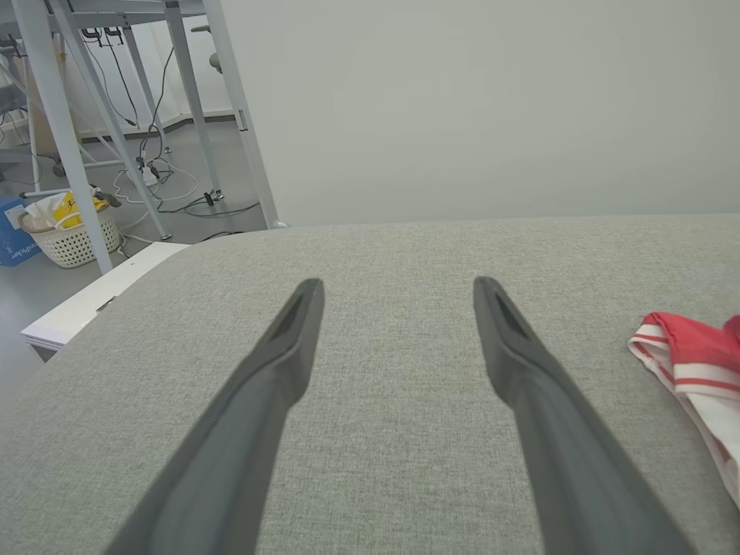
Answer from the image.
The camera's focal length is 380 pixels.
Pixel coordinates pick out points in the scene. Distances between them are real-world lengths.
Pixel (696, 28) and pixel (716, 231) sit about 31.4 centimeters from each other.
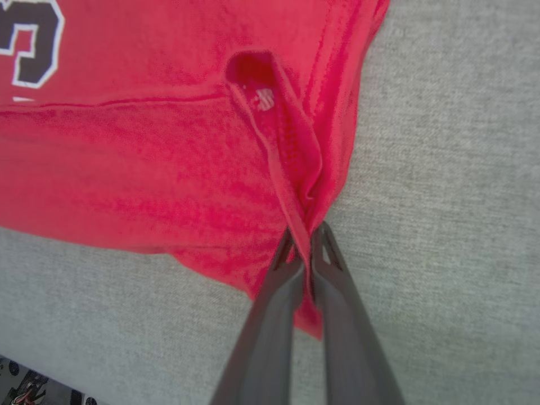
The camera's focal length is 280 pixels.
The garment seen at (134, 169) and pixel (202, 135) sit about 3.6 centimeters from each other.
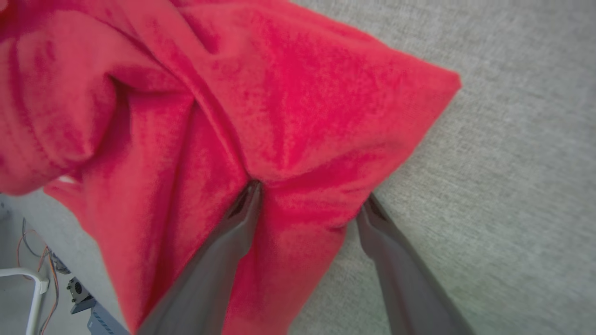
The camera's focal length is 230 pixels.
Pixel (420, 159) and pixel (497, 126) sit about 2.3 centimeters from each other.
